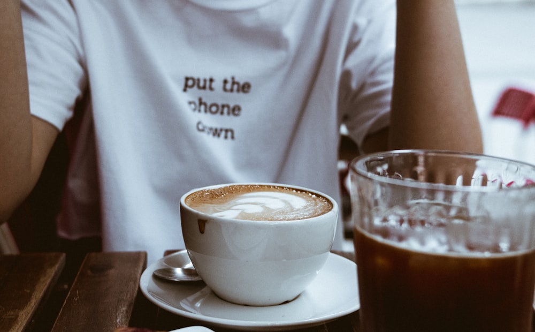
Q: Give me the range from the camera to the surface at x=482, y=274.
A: From the look of it, the surface at x=482, y=274 is 35.6 cm from the camera.
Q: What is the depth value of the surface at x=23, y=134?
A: In this image, the depth of the surface at x=23, y=134 is roughly 64.0 cm.
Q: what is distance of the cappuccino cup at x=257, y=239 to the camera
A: The estimated depth of the cappuccino cup at x=257, y=239 from the camera is 43.3 cm.
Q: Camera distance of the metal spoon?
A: The metal spoon lies at roughly 48.6 cm from the camera.
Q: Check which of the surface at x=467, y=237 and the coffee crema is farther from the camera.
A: Seen from the camera, of the surface at x=467, y=237 and the coffee crema the further one is the coffee crema.
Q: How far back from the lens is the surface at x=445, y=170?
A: The depth at the surface at x=445, y=170 is 41.9 cm.
